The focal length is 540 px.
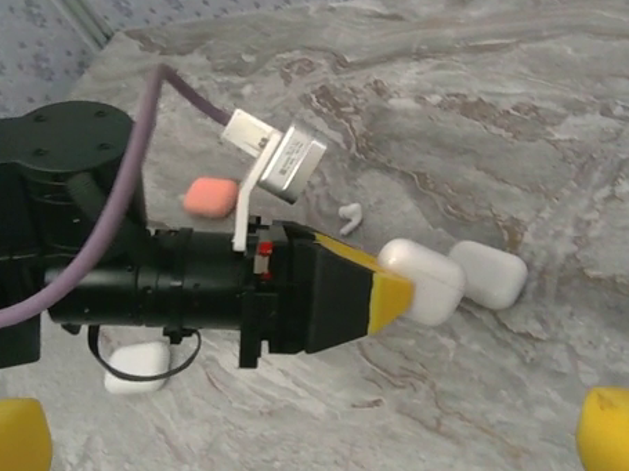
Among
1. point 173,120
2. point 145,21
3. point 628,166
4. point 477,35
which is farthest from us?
point 145,21

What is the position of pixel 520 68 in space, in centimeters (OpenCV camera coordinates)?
(20.3, -16.5, 52.7)

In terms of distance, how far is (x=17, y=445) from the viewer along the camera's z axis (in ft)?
0.283

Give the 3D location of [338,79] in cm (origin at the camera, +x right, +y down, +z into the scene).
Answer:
(2.7, -18.2, 62.3)

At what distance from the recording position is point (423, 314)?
32.8 centimetres

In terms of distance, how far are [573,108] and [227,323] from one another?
37.4 cm

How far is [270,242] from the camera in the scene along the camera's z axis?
11.04 inches

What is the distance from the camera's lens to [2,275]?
0.839 ft

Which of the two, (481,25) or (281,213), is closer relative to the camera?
(281,213)

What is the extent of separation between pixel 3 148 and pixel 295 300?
0.509ft

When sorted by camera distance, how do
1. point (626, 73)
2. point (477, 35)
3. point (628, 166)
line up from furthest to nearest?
point (477, 35), point (626, 73), point (628, 166)

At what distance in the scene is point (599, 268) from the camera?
0.390 m

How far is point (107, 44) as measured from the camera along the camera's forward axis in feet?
2.998

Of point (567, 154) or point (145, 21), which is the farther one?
point (145, 21)

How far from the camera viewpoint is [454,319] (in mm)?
409

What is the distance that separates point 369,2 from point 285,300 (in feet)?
1.759

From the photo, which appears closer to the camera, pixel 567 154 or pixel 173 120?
pixel 567 154

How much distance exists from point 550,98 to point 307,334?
1.137 feet

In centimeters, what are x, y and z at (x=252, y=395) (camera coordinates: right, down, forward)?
(-5.0, 12.8, 43.5)

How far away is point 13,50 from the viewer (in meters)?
0.844

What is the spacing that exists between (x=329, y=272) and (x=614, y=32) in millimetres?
416

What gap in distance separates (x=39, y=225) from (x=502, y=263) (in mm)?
305

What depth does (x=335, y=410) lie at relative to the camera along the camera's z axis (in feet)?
1.323
